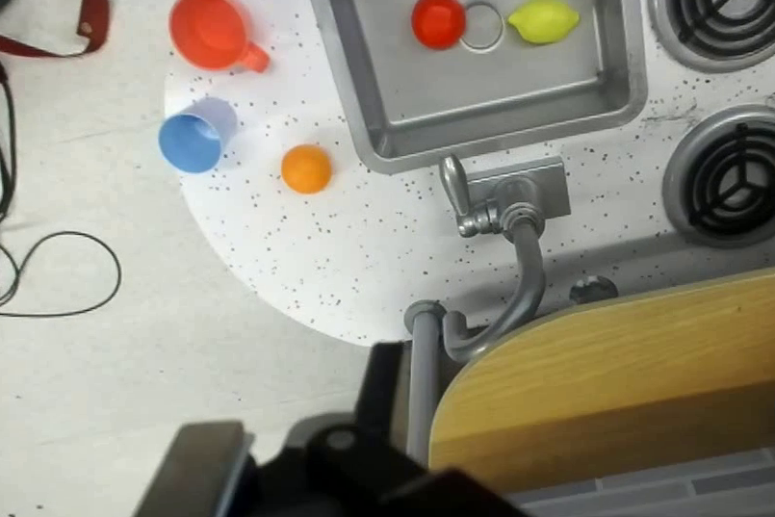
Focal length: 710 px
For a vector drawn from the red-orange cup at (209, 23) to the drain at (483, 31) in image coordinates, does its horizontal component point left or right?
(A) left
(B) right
(B)
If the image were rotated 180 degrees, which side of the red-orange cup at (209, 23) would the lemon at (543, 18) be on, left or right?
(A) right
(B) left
(B)
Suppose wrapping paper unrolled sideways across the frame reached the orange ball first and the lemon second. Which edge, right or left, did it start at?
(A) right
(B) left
(B)
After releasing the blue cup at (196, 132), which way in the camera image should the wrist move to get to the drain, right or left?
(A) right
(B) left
(A)
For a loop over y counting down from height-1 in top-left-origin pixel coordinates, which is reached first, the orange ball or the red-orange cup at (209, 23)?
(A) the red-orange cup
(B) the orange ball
(B)
